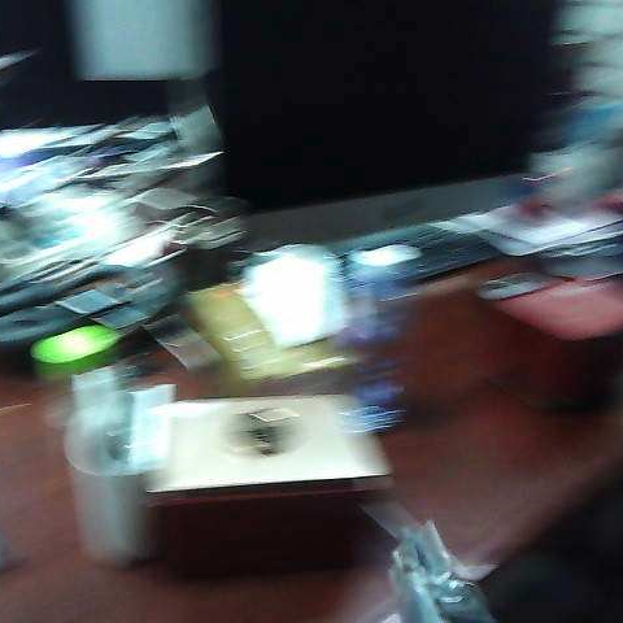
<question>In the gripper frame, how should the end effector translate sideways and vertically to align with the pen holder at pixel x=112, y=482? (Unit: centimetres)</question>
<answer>left by 9.0 cm, then down by 23.5 cm</answer>
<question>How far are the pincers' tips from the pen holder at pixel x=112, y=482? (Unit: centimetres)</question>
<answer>33.6 cm</answer>
